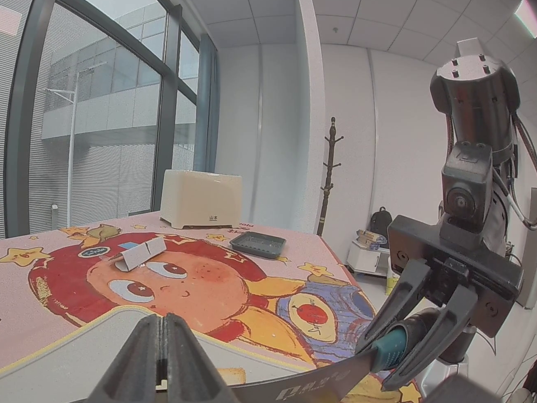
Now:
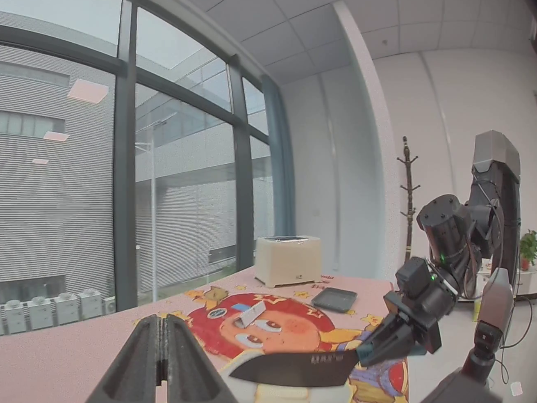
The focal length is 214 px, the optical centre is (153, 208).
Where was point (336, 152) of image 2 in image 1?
[262, 122]
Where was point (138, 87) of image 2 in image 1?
[61, 9]
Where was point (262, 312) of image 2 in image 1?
[160, 253]
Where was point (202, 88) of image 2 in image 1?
[134, 29]
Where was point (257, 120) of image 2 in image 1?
[188, 80]
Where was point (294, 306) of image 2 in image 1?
[206, 248]
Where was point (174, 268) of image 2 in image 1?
[79, 218]
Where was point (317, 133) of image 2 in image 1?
[246, 101]
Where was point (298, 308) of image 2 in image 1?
[212, 250]
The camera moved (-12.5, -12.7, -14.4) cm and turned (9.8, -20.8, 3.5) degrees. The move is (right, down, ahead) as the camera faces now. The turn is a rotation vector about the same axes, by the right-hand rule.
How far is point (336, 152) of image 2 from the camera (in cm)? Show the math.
Same point in image 1: (262, 122)
Lens distortion: too large to triangulate
Depth by eye ≈ 211.2 cm
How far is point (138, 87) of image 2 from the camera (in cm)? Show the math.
Same point in image 1: (61, 9)
Lens distortion: too large to triangulate
Depth by eye ≈ 141.9 cm
